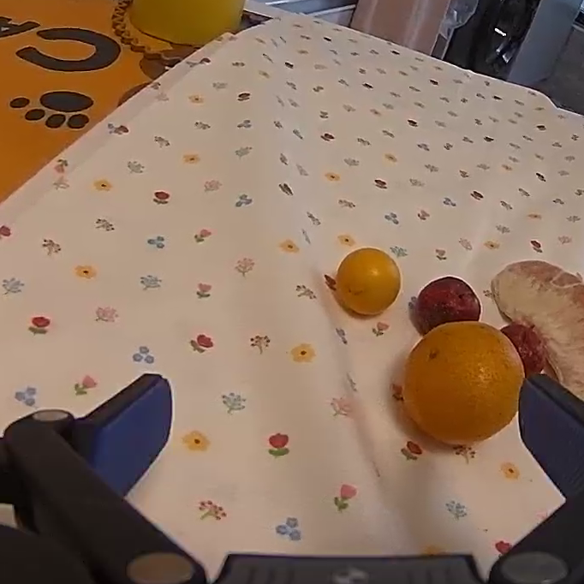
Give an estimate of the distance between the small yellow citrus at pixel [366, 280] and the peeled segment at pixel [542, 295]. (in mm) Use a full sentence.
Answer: The vector from the small yellow citrus at pixel [366, 280] to the peeled segment at pixel [542, 295] has a length of 85 millimetres.
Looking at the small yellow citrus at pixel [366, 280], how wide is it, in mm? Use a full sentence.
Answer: A grasp on the small yellow citrus at pixel [366, 280] requires a jaw opening of about 25 millimetres.
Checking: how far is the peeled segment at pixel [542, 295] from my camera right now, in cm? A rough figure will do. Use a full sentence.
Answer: From the lens, the peeled segment at pixel [542, 295] is about 27 centimetres away.
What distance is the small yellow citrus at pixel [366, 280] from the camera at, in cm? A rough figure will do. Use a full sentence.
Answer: The small yellow citrus at pixel [366, 280] is at a depth of 24 centimetres.
